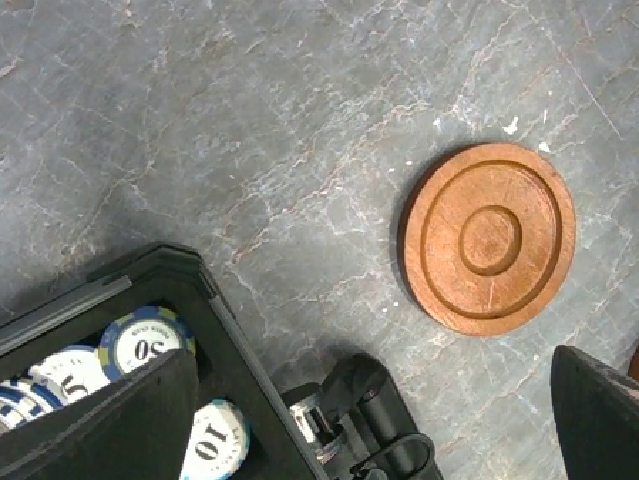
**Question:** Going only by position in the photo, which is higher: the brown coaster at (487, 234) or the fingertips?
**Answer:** The brown coaster at (487, 234)

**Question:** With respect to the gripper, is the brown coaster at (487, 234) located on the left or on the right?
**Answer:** Right

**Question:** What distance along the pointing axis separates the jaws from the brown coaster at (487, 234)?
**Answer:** 16.2 centimetres

